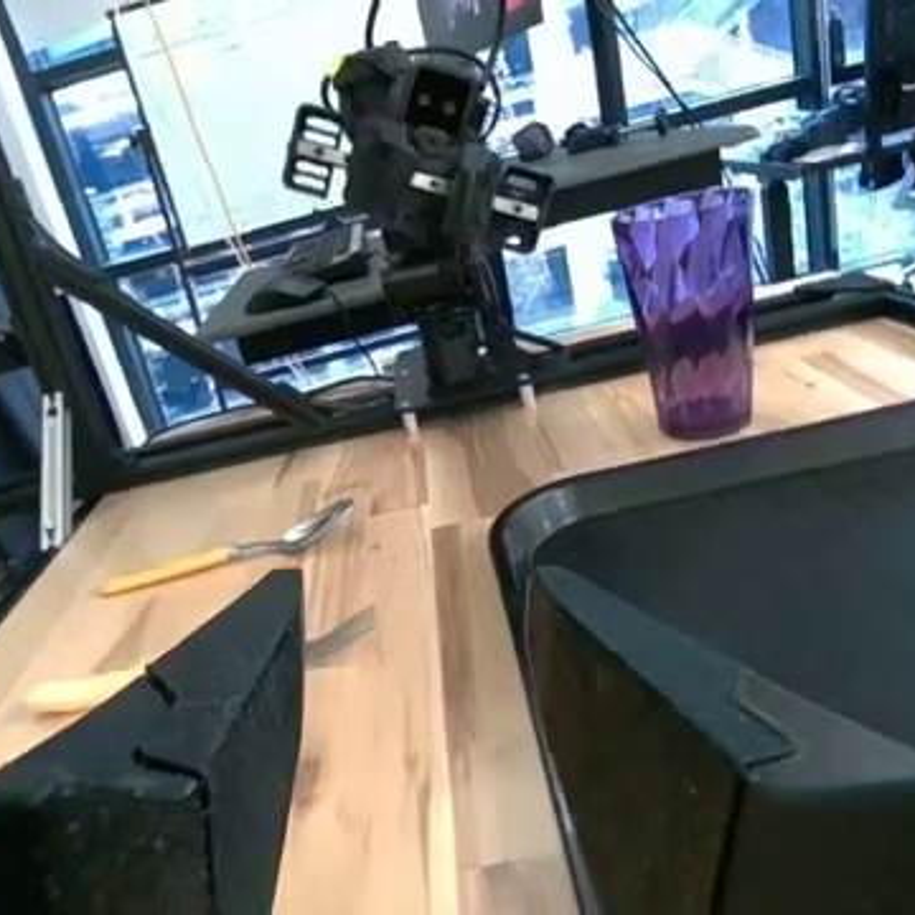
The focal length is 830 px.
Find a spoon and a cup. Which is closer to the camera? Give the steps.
Spoon: pixel (308, 532), depth ≈ 59.6 cm
Cup: pixel (679, 232), depth ≈ 52.4 cm
Comparison: 52.4 < 59.6
Answer: cup
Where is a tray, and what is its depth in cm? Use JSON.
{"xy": [827, 606], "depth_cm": 37.6}
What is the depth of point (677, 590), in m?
0.416
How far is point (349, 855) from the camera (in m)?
0.319
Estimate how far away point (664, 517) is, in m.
0.489
